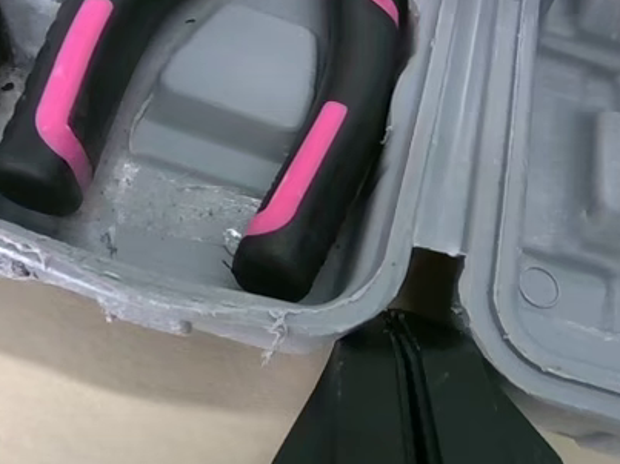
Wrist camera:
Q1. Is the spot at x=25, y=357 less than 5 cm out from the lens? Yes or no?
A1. no

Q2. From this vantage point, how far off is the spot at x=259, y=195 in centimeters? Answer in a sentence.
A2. Its depth is about 10.4 cm.

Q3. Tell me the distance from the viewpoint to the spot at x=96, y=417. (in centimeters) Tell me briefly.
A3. Looks like 9.1 cm.

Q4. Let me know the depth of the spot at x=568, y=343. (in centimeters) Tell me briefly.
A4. Roughly 8.4 cm from the viewpoint.

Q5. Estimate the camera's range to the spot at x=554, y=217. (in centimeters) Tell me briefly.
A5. Approximately 10.3 cm.

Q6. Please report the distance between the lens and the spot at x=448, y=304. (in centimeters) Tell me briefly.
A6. Somewhere near 8.7 cm.

